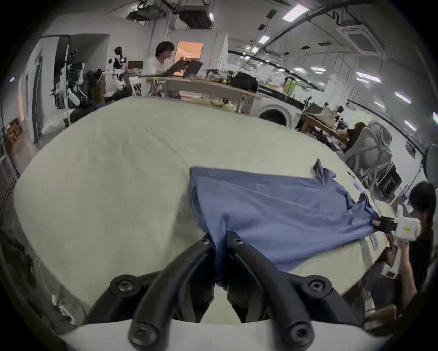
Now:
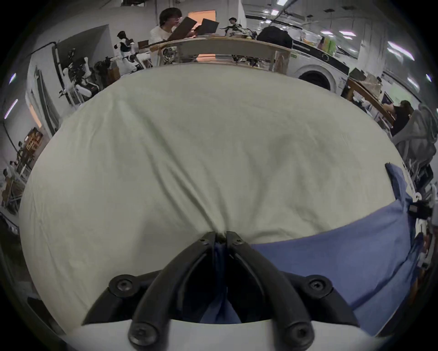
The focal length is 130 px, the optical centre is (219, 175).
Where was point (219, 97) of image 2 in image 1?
[199, 133]
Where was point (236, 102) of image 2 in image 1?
[208, 137]
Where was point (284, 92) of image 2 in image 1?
[238, 130]
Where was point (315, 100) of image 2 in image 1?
[260, 134]
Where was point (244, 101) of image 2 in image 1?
[212, 136]
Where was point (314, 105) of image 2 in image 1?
[257, 137]
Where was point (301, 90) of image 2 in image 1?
[252, 128]
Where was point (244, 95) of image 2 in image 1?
[212, 133]
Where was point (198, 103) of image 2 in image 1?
[188, 136]
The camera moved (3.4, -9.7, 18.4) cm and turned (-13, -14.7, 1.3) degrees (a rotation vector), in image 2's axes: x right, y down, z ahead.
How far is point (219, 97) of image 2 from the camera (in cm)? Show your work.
In image 1: (199, 133)
Lens distortion: too large to triangulate
Estimated depth: about 22.2 cm
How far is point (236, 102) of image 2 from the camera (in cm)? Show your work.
In image 1: (208, 137)
Lens distortion: too large to triangulate
Estimated depth: about 21.0 cm
